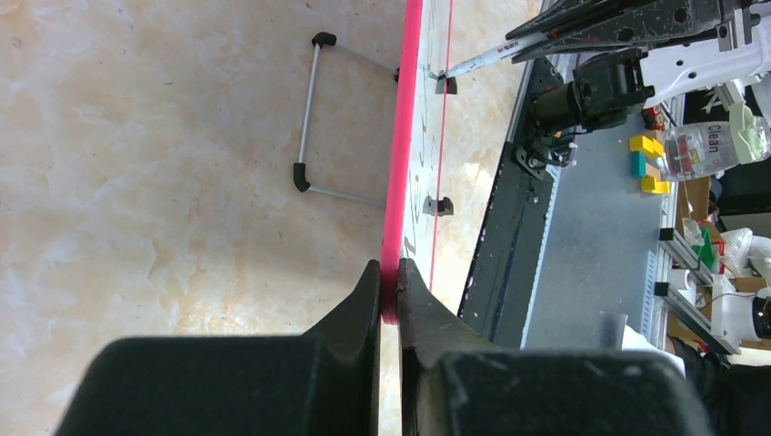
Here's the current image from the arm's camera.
Left or right: where is the white marker relative to the jaws? Right.
How far past the fingertips, in the pointing direction, is the white marker in mm? 189mm.
